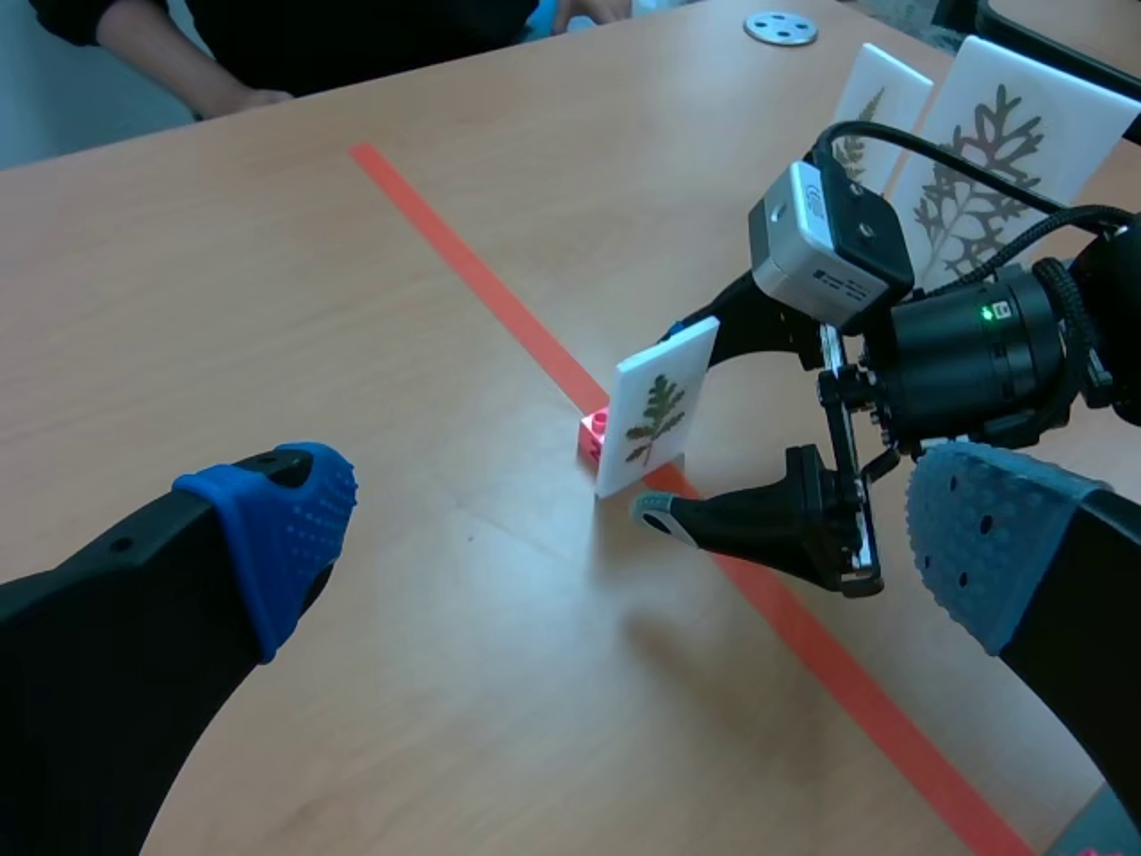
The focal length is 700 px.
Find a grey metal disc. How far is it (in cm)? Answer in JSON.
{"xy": [774, 27], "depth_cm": 72.4}
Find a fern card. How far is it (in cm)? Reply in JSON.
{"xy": [660, 382], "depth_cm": 30.7}
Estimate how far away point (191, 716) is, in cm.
8.1
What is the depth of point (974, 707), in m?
0.300
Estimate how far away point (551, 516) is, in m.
0.347
